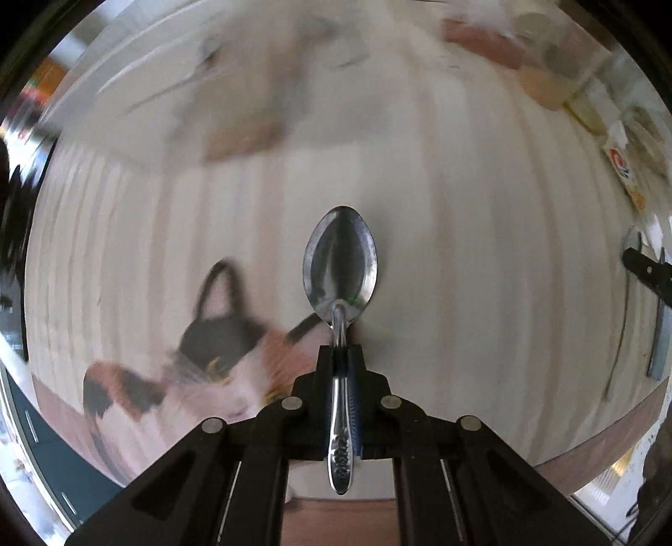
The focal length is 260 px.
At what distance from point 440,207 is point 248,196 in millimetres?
97

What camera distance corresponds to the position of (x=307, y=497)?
4.24 inches

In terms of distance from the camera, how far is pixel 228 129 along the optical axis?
12.5cm

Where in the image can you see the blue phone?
(659, 336)

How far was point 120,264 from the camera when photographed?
0.398 ft

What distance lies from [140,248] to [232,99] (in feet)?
0.366

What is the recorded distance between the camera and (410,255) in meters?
0.116

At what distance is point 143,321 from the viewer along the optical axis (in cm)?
11.8

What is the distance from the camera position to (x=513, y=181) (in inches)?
4.61

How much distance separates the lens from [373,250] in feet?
0.374

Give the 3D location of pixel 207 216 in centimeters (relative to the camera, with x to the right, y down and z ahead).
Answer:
(-7.0, -3.7, 12.1)

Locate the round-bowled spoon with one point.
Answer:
(626,303)

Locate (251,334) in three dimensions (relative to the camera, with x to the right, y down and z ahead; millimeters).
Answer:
(-41, 23, 116)

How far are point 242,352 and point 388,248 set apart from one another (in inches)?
3.34

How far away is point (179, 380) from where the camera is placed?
11.5cm

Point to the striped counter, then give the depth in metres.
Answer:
(462,251), 0.115 metres

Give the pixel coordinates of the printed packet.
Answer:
(626, 168)

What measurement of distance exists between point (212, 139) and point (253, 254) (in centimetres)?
8.2
